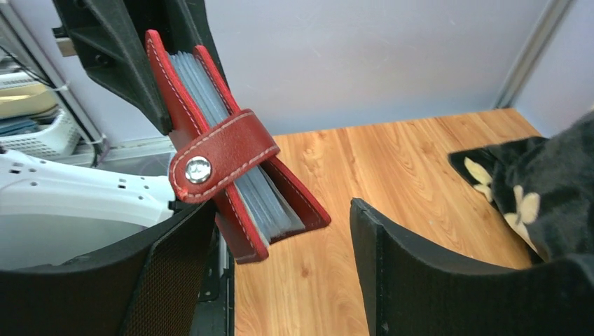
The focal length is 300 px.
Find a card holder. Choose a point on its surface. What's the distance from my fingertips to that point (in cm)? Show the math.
Where the fingertips would meet: pixel (282, 205), depth: about 14.9 cm
Card holder: pixel (271, 210), depth: about 12.1 cm
Ahead = object depth - fingertip depth = 12.1 - 14.9 = -2.8 cm
Right of the fingertips: about -0.3 cm
Down from the fingertips: about -0.2 cm
Straight-line distance = sqrt(ahead^2 + right^2 + down^2) = sqrt((-2.8)^2 + (-0.3)^2 + (-0.2)^2) = 2.8 cm
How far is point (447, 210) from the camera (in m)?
0.558
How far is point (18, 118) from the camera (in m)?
0.668
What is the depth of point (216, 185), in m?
0.106
